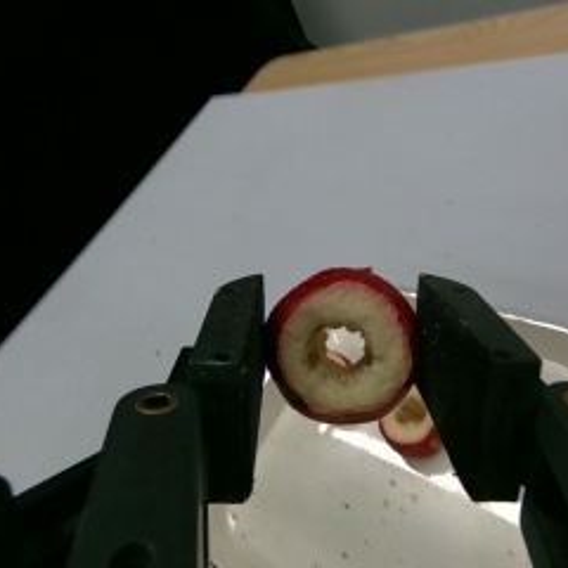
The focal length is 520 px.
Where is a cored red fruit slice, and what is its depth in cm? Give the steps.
Pixel: (341, 394)
Edge pixels: (341, 268), (341, 422)
Apparent size = 422 − 268 = 154 px
Real size ≈ 2.7 cm
Depth = focal length × real size / apparent size = 520 × 2.7 / 154 = 9.1 cm
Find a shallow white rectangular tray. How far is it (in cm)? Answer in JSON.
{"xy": [351, 507], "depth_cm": 21.8}
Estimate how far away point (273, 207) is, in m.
0.40
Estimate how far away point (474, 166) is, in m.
0.31
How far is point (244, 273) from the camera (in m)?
0.36
